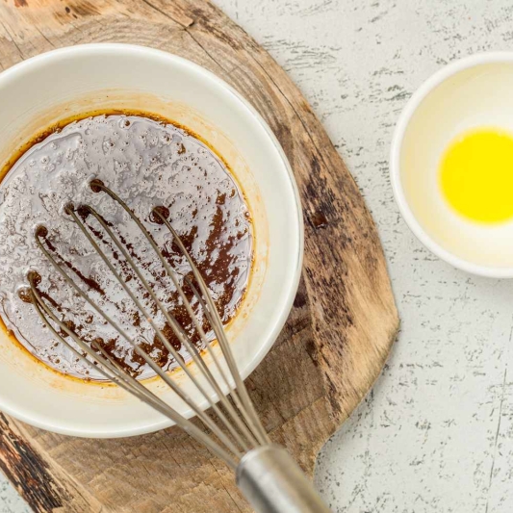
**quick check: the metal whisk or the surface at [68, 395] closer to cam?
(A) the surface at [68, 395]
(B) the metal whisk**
B

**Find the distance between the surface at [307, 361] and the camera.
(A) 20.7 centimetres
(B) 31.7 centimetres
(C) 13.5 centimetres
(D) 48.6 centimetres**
D

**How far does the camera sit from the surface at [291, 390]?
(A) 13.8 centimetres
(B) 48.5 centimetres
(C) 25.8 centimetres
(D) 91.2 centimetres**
B

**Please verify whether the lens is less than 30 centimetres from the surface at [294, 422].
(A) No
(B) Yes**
A

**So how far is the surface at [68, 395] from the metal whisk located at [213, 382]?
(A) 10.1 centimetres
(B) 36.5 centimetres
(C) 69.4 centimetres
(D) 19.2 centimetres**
A

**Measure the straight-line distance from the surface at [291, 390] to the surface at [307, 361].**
1.7 centimetres

